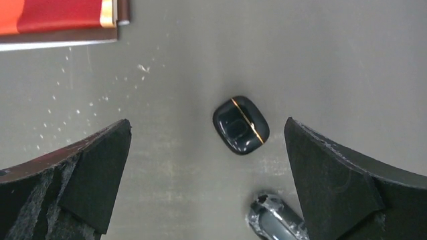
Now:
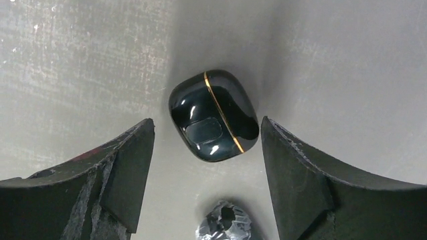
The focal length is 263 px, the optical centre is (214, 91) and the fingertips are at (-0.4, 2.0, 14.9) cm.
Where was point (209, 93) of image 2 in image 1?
[235, 106]
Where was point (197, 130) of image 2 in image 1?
[231, 127]
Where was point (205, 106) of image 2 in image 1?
[233, 112]
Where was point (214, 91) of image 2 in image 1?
[238, 104]
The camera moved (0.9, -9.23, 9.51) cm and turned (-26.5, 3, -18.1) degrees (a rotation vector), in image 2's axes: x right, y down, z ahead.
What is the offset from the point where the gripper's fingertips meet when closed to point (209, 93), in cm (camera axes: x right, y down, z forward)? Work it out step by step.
Same point in image 1: (235, 106)
Lens distortion: small
Without the rotation = (235, 106) rotated by (26.5, -3, 18.1) degrees = (237, -15)
Disparity in y = -15 - 93 = -108 px
Pixels from centre = -15 - 91 = -106 px
Depth = (focal length * move down - pixels from centre * move ahead) / disparity = (263 * (-9.23) - (-106) * 9.51) / (-108) = (-2427.49 - (-1008.06)) / (-108) = -1419.43 / (-108) = 13.1 cm
Right of the camera = (x - centre x) * depth / focal length = (209 - 214) * 13.1 / 263 = -0.2 cm
Down from the camera = (y - centre y) * depth / focal length = (93 - 91) * 13.1 / 263 = 0.1 cm
Offset = (right, down, depth) - fingertips = (-0.2, 0.1, 13.1) - (-0.4, 2.0, 14.9) = (0.2, -1.9, -1.8) cm
Is that point where the fingertips would close? no
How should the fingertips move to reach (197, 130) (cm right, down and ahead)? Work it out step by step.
Same point in image 1: (231, 127)
Lens distortion: small
Without the rotation = (231, 127) rotated by (26.5, -3, 18.1) degrees = (225, 6)
Disparity in y = 6 - 130 = -124 px
Pixels from centre = 6 - 91 = -85 px
Depth = (focal length * move down - pixels from centre * move ahead) / disparity = (263 * (-9.23) - (-85) * 9.51) / (-124) = (-2427.49 - (-808.35)) / (-124) = -1619.14 / (-124) = 13.1 cm
Right of the camera = (x - centre x) * depth / focal length = (197 - 214) * 13.1 / 263 = -0.8 cm
Down from the camera = (y - centre y) * depth / focal length = (130 - 91) * 13.1 / 263 = 1.9 cm
Offset = (right, down, depth) - fingertips = (-0.8, 1.9, 13.1) - (-0.4, 2.0, 14.9) = (-0.4, -0.1, -1.8) cm
Is that point where the fingertips would close? maybe
